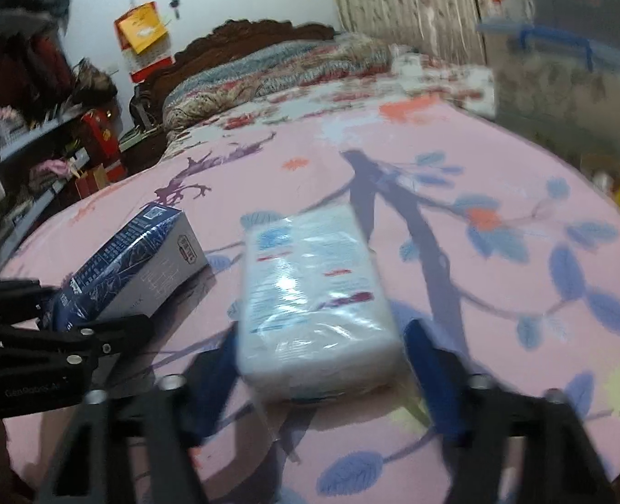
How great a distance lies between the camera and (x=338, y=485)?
3.09 inches

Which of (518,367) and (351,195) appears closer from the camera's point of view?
(518,367)

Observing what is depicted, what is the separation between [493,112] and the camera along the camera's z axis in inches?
22.63

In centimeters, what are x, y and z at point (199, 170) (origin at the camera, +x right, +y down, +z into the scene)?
(-15.9, -11.6, 37.0)

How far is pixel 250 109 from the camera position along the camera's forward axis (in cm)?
109.1

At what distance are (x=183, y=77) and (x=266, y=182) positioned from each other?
87.32 inches

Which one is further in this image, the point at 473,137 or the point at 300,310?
the point at 473,137

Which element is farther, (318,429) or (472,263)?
(472,263)

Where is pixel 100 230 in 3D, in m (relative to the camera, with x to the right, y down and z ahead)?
(-0.284, -0.031, 0.304)

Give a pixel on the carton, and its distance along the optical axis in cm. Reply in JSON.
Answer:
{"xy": [134, 263], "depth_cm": 13.4}

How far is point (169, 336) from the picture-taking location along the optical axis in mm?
149

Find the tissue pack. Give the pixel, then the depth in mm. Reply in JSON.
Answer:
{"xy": [317, 295], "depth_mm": 105}

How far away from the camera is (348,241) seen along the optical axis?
0.126m

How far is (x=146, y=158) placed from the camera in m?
1.679

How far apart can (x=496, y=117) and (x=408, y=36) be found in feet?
4.269

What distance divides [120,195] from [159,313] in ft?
1.168

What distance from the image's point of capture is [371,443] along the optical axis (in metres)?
0.089

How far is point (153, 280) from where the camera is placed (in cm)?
14.3

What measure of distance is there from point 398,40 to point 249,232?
193.4 centimetres
